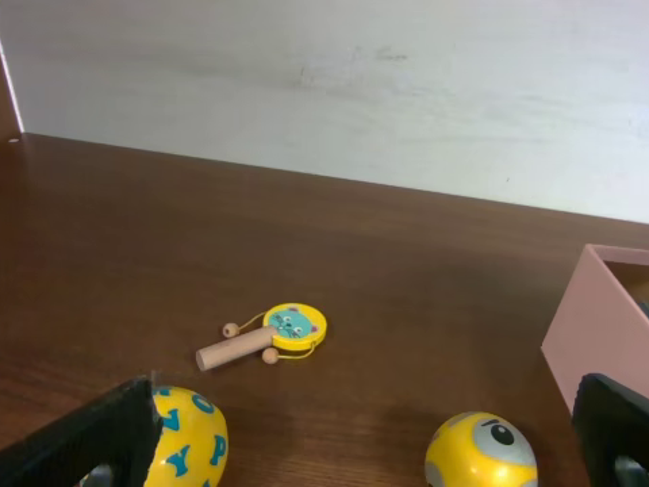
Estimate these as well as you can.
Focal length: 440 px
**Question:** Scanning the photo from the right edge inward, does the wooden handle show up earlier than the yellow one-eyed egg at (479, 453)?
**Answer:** no

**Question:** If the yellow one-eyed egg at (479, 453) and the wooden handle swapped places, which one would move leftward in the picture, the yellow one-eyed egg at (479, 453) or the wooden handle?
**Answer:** the yellow one-eyed egg

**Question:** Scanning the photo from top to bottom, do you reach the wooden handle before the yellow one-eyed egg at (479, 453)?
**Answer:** yes

